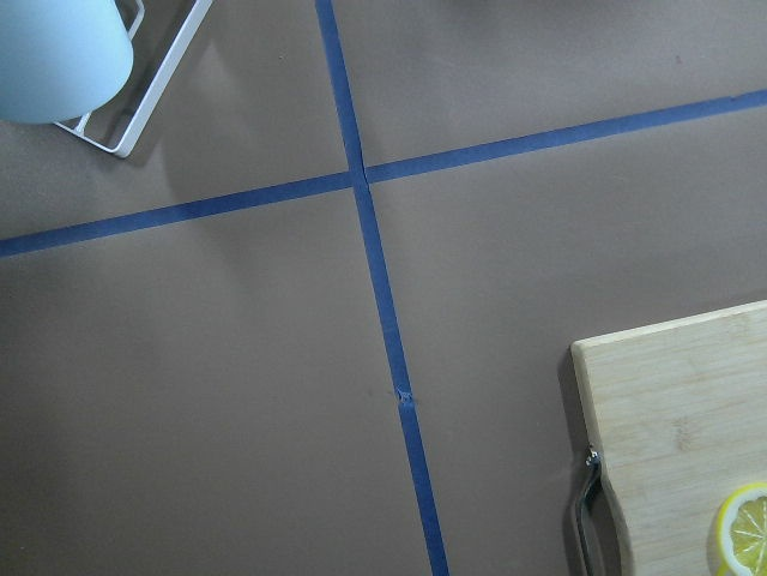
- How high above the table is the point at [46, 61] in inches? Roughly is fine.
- Its height is 5 inches.
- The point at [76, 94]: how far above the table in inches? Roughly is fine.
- Its height is 4 inches.
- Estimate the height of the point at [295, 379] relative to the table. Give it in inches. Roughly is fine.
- Its height is 0 inches.
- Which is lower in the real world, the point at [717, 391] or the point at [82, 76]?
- The point at [717, 391] is lower.
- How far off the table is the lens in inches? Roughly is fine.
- It's 13 inches up.
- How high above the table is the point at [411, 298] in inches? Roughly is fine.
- It's 0 inches up.
